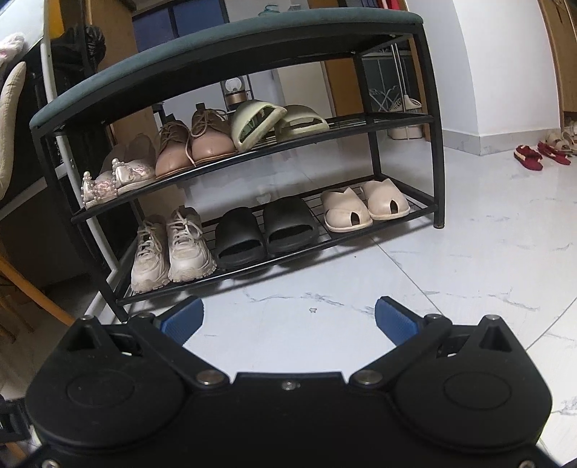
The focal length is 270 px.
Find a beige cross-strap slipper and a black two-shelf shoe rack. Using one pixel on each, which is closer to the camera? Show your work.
Beige cross-strap slipper: pixel (345, 212), depth ≈ 58.5 cm
Black two-shelf shoe rack: pixel (205, 57), depth ≈ 37.2 cm
Comparison: 37.2 < 58.5
Answer: black two-shelf shoe rack
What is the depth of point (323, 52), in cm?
58.4
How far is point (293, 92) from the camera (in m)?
2.586
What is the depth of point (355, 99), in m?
2.564
